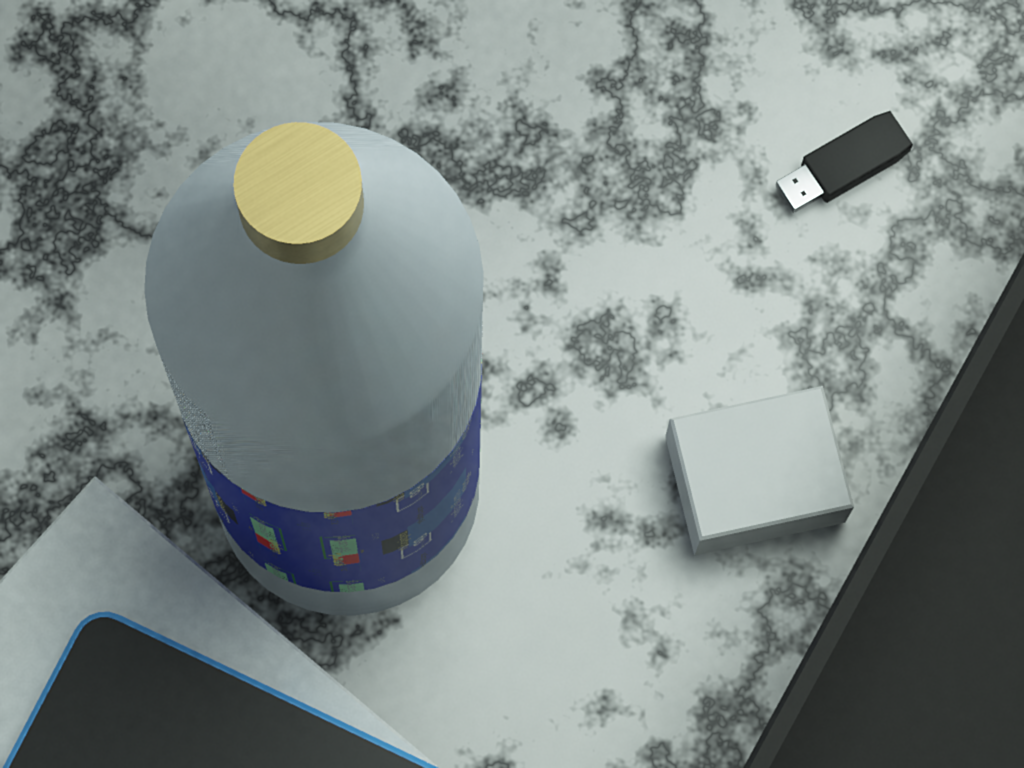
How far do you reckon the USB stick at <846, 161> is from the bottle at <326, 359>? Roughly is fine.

33 cm.

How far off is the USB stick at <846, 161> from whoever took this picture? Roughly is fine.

102 cm.

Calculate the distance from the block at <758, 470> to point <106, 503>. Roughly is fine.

21 cm.

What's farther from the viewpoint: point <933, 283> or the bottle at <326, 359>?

Point <933, 283>.

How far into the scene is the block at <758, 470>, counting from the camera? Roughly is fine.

97 cm.

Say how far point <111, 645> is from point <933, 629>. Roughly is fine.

27 cm.

